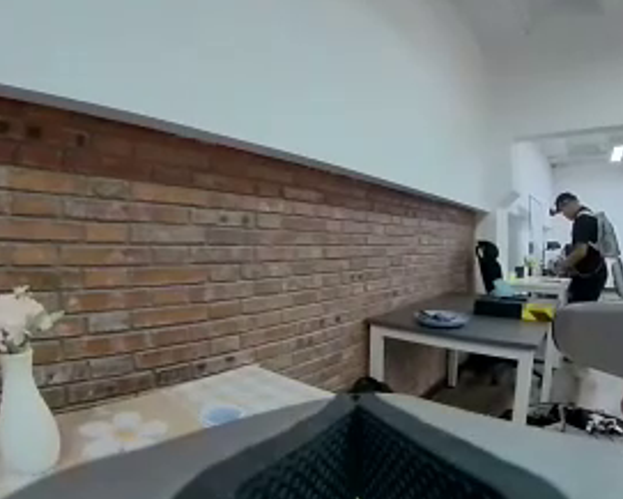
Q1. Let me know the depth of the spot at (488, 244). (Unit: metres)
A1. 2.546m

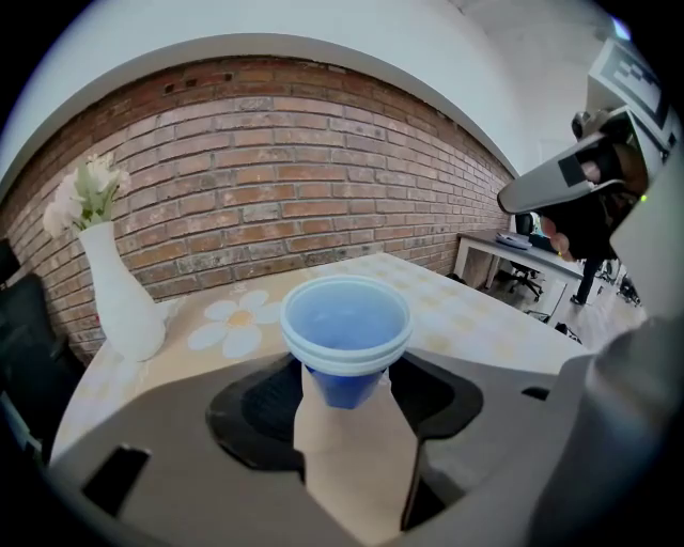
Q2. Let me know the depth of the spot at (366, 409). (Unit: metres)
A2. 0.128m

